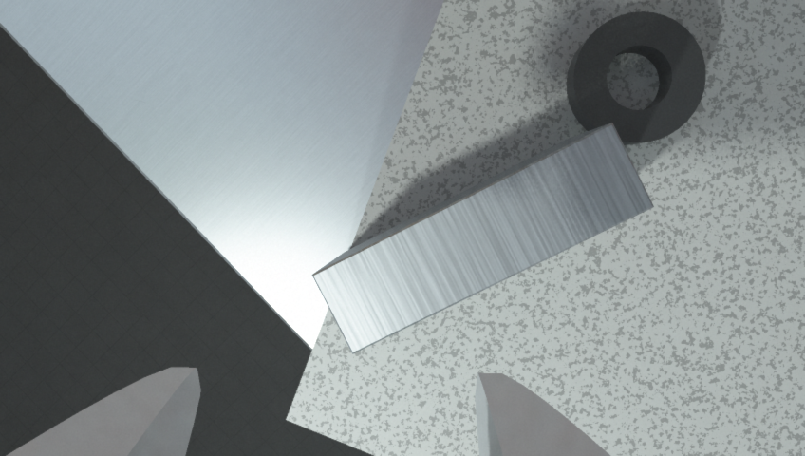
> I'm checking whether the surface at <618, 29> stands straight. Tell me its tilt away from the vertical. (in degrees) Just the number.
90
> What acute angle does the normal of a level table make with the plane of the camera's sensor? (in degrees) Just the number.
84
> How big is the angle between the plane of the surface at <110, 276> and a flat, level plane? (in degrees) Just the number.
0
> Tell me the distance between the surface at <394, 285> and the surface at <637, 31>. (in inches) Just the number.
7
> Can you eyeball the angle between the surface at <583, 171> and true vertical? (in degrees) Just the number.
90
